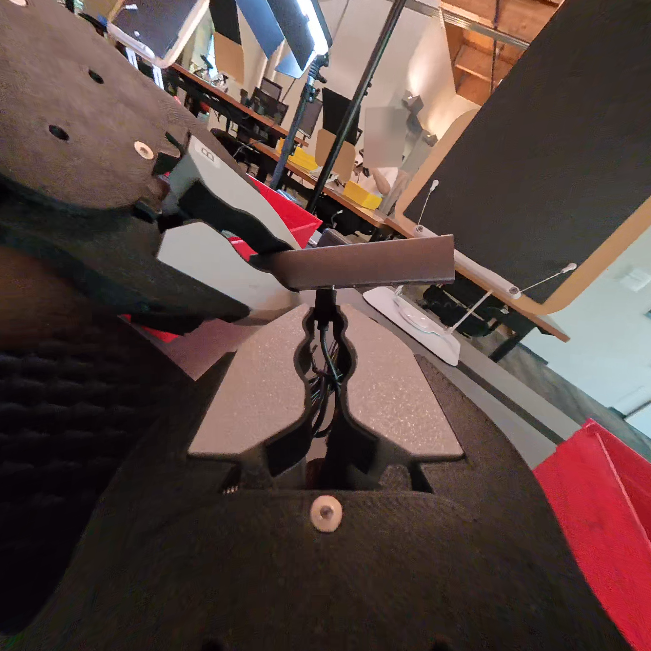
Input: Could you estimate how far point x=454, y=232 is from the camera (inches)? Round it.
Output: Roughly 19 inches.
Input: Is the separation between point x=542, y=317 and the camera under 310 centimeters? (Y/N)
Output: Y
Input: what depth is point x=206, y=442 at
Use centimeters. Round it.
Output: I'd estimate 7 centimeters.
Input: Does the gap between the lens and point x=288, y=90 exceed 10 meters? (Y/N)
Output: N
